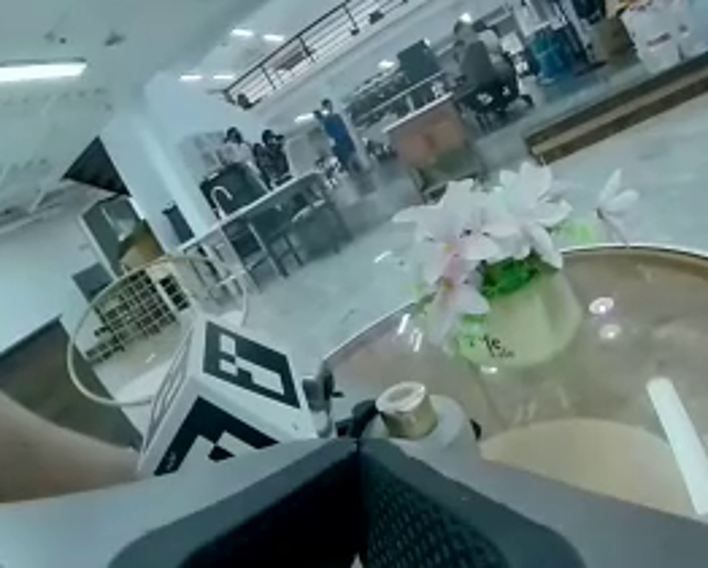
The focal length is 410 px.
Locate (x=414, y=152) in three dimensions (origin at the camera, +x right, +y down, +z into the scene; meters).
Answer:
(0.524, -1.121, 3.340)

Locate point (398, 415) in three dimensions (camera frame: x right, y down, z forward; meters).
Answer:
(0.024, 0.072, 0.218)

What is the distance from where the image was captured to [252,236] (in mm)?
4429

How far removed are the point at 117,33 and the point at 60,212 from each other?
3691 mm

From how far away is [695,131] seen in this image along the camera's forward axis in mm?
1717

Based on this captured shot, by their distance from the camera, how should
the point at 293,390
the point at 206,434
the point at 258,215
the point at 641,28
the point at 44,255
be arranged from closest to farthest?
1. the point at 206,434
2. the point at 293,390
3. the point at 641,28
4. the point at 258,215
5. the point at 44,255

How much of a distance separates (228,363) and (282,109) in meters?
5.19

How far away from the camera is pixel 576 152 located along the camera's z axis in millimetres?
2577

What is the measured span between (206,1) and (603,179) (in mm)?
4056

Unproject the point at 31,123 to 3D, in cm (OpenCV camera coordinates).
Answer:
(-356.8, -168.2, 355.5)

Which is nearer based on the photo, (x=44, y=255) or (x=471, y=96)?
(x=471, y=96)

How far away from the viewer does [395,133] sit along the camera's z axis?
130.12 inches

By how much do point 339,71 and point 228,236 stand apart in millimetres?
2478

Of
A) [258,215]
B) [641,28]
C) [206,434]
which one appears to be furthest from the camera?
[258,215]

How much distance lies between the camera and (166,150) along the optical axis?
4270 millimetres

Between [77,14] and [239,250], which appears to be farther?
[239,250]

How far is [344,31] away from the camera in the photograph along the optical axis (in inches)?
178.95

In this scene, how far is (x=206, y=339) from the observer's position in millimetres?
190

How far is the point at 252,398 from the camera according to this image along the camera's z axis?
17.1 cm

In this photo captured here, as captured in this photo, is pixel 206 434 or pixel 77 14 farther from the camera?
pixel 77 14

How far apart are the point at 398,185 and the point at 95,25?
10.716ft

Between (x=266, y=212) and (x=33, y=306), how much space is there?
3.83 meters

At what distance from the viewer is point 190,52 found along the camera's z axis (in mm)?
4269
